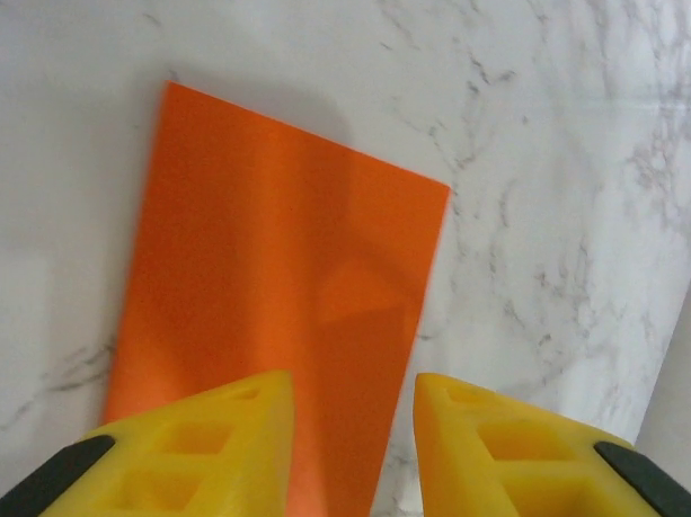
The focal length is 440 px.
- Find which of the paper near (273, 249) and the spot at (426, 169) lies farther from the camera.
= spot at (426, 169)
